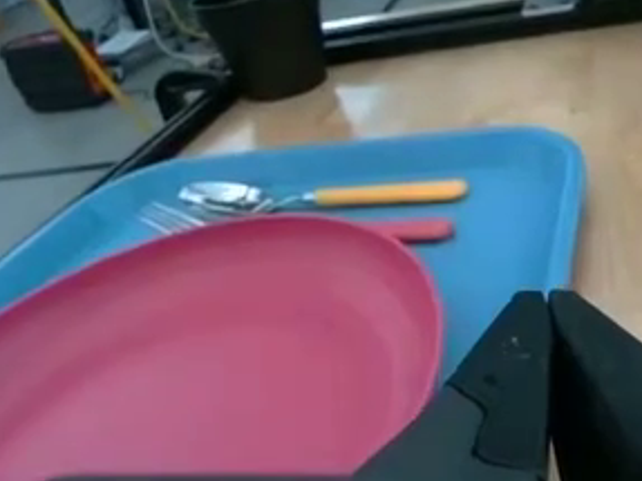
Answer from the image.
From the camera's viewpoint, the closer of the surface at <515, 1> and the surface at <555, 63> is the surface at <555, 63>.
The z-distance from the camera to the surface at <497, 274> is 35.8cm.
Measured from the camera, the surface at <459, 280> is 36.5cm away.
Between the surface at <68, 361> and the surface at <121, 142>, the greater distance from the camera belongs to the surface at <121, 142>.
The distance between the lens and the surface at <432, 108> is 58.3cm.
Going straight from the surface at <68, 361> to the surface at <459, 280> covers 20.0cm.
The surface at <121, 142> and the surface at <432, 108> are 324.8cm apart.
